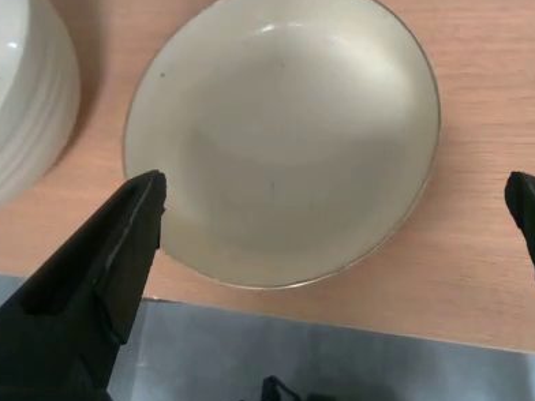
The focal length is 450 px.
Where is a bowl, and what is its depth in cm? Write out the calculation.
Location: (284, 119)
Edges: (219, 2), (350, 263)
Size in pixels = sqrt((350 - 219)**2 + (263 - 2)**2) = 292 px
Real size ~ 14.9 cm
Depth = focal length * real size / size in pixels = 450 * 14.9 / 292 = 23.0 cm
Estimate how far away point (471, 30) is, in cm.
22.3
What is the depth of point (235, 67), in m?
0.246
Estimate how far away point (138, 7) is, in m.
0.281
